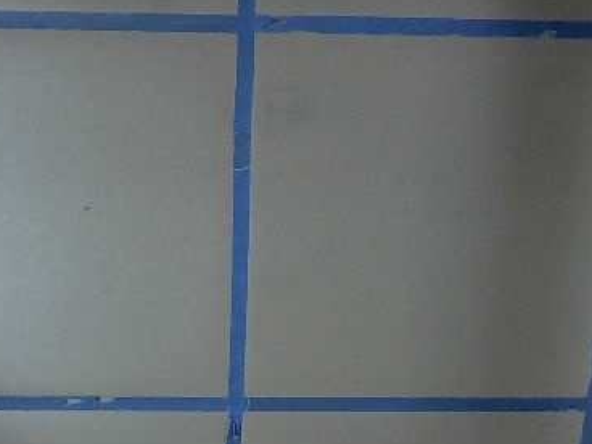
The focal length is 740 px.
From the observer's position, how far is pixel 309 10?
0.428m

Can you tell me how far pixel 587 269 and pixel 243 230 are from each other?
0.717ft

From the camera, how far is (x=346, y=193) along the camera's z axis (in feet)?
1.493

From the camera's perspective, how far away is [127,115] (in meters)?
0.431

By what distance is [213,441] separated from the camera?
48.5 centimetres

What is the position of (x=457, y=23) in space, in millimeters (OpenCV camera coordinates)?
(93, -115, 438)

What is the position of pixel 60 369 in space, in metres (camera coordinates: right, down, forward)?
(-0.150, 0.094, 0.464)

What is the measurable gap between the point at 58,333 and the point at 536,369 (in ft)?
1.012

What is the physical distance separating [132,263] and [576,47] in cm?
29.3

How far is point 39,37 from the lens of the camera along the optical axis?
41.6 cm

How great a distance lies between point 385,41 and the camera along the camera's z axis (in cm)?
43.6

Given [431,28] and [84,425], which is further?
[84,425]

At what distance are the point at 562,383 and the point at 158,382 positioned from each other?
264mm

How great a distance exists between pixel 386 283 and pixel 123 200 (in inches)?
6.75

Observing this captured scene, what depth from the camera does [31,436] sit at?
473 mm

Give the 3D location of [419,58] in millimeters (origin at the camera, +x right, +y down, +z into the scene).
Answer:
(71, -95, 440)

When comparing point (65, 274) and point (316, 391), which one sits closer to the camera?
point (65, 274)

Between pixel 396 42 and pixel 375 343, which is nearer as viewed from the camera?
pixel 396 42

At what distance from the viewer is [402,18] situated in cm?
43.4

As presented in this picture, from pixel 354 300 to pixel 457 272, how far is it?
66 millimetres

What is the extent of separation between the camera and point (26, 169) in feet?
1.420
